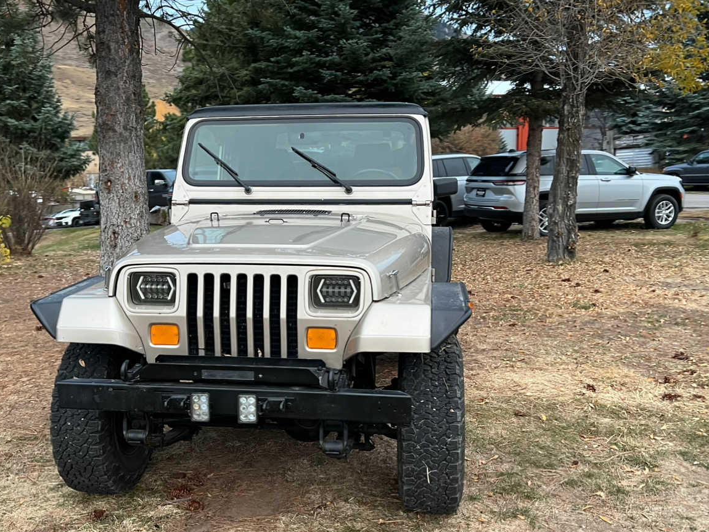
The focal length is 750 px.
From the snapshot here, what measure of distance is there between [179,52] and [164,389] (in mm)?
8902

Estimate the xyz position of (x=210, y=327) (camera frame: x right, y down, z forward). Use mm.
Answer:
(-594, 255, 3038)

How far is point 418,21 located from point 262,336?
12121mm

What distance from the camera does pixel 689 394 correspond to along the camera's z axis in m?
5.16

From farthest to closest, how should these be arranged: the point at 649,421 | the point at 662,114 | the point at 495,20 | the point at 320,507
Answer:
the point at 662,114, the point at 495,20, the point at 649,421, the point at 320,507

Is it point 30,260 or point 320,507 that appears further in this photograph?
point 30,260

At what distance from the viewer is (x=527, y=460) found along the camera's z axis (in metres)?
4.10

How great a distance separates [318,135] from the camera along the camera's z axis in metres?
4.45

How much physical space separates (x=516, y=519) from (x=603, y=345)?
11.1 ft

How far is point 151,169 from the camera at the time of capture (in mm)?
22733

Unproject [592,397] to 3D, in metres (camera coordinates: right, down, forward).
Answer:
(1.59, 0.88, 5.13)

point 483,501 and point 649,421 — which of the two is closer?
point 483,501

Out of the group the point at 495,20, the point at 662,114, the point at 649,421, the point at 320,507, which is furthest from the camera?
the point at 662,114

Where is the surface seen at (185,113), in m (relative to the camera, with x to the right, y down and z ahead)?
(-4.70, -4.23, 20.51)

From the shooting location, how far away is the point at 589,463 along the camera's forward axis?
4064 mm

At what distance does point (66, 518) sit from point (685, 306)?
6643 mm

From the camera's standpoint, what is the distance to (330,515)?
135 inches

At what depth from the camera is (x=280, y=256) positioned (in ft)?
9.97

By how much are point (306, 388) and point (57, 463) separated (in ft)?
4.38

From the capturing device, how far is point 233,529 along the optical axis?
329 cm

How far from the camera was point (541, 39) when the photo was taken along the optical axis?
33.8ft

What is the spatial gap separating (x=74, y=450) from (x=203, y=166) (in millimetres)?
1917
